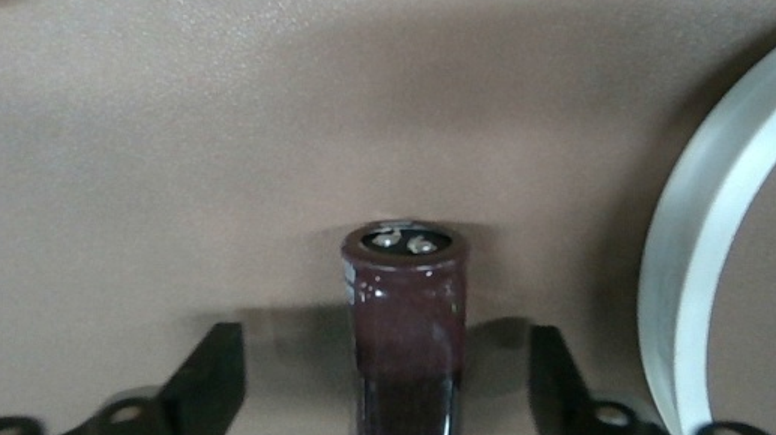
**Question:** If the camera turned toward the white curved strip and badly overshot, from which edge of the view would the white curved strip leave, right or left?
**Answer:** Left

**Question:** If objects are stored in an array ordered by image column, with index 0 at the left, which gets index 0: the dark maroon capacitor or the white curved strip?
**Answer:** The dark maroon capacitor

